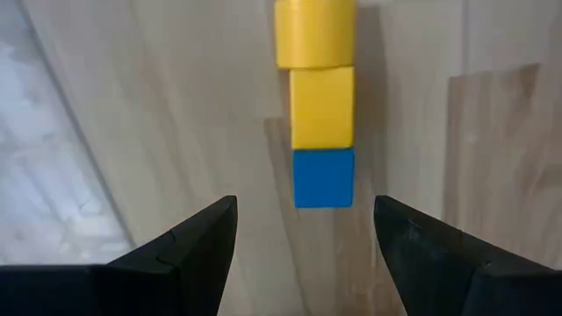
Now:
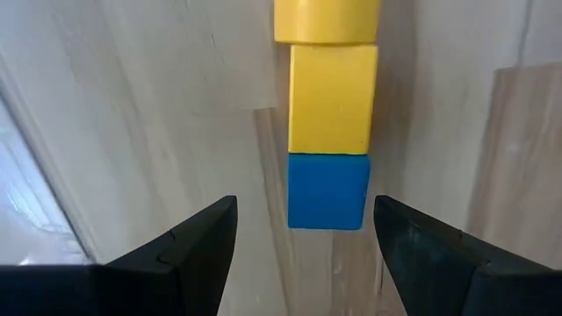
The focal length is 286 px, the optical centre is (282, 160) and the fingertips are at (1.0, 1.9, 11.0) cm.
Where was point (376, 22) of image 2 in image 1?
[352, 49]
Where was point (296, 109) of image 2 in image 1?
[296, 118]
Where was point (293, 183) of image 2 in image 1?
[297, 173]
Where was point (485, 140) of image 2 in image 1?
[447, 134]
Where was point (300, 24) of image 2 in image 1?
[296, 54]
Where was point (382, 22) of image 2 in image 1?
[357, 46]
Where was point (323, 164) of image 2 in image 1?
[319, 157]
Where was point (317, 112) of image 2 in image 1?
[312, 118]
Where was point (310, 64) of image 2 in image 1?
[305, 84]
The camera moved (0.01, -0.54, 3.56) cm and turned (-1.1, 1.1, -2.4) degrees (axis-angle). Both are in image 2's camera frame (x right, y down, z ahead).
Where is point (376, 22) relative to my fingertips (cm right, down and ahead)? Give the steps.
In image 1: (352, 49)
Lens distortion: small
Corrected for the turn = (352, 49) rotated by (1.1, -1.1, 2.4) degrees = (351, 46)
Shift in x = 351 - 376 = -25 px
Pixels from centre = 351 - 282 = 69 px
Depth = (focal length * move right - pixels from centre * move ahead) / shift = (286 * 0.01 - 69 * 3.56) / (-25) = (2.86 - 245.64) / (-25) = -242.78 / (-25) = 9.7 cm
Right of the camera = (x - centre x) * depth / focal length = (376 - 282) * 9.7 / 286 = 3.2 cm
Down from the camera = (y - centre y) * depth / focal length = (22 - 160) * 9.7 / 286 = -4.7 cm
From the fingertips = (right, down, depth) - fingertips = (3.2, -4.7, 9.7) - (1.0, 1.9, 11.0) = (2.2, -6.6, -1.3) cm
Would closing now pinch that exact spot? no
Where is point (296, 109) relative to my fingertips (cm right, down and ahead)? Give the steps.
In image 1: (296, 118)
Lens distortion: small
Corrected for the turn = (296, 118) rotated by (1.1, -1.1, 2.4) degrees = (292, 113)
Shift in x = 292 - 296 = -4 px, too small to triangulate
Depth by eye ≈ 10.5 cm
Right of the camera = (x - centre x) * depth / focal length = (296 - 282) * 10.5 / 286 = 0.5 cm
Down from the camera = (y - centre y) * depth / focal length = (109 - 160) * 10.5 / 286 = -1.9 cm
From the fingertips = (right, down, depth) - fingertips = (0.5, -1.9, 10.5) - (1.0, 1.9, 11.0) = (-0.5, -3.8, -0.5) cm
Would closing now pinch that exact spot? no
